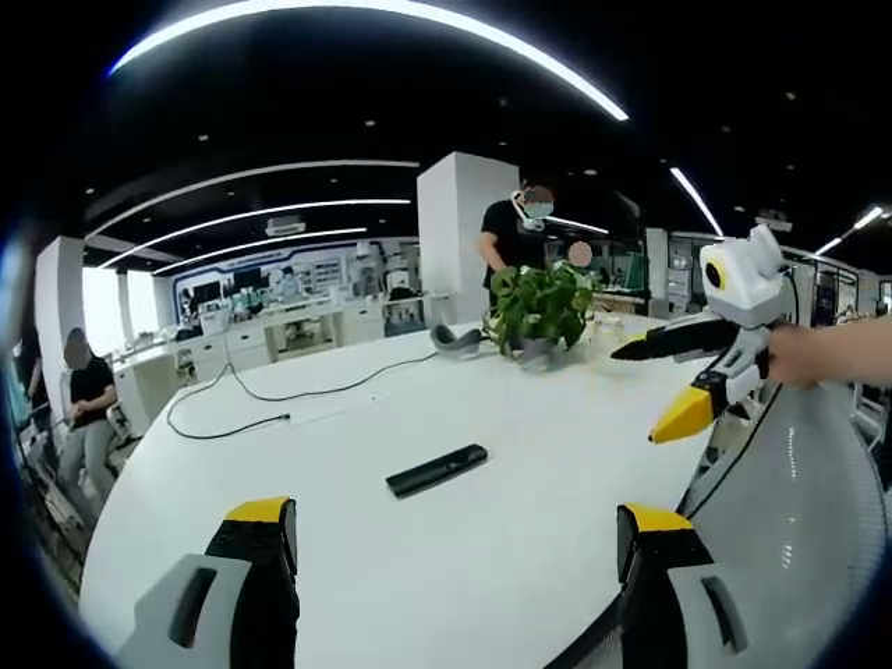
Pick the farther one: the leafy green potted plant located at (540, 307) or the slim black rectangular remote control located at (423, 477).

The leafy green potted plant

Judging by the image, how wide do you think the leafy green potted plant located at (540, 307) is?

~31.1 cm

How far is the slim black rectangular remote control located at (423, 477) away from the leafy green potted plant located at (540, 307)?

~59.5 cm

